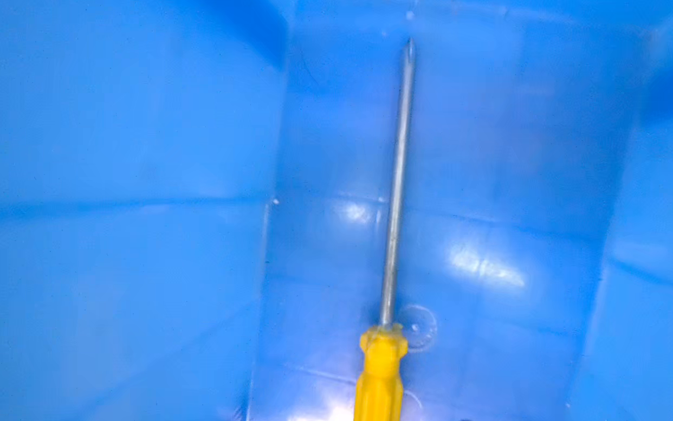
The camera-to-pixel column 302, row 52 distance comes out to 0.138 metres.
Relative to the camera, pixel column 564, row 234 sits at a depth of 0.125 metres.
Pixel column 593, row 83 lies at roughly 0.121 metres from the camera.
